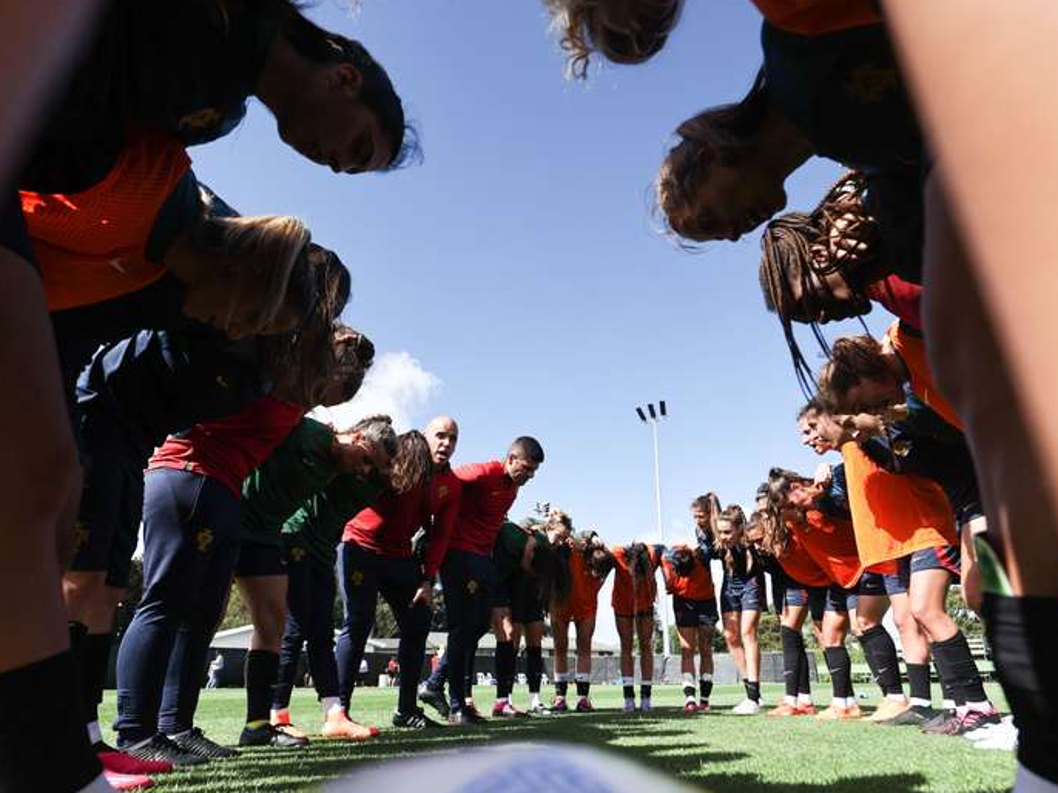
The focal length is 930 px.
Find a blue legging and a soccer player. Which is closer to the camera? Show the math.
Blue legging: pixel (176, 599), depth ~ 245.6 cm
Soccer player: pixel (267, 548), depth ~ 325.5 cm
Compare the depths: 245.6 < 325.5
Closer: blue legging
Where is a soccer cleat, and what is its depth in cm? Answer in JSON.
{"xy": [164, 752], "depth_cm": 247.6}
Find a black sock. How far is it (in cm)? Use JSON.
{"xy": [1057, 695], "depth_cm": 93.8}
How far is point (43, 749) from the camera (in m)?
1.13
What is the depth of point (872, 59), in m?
1.16
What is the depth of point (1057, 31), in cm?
68.5
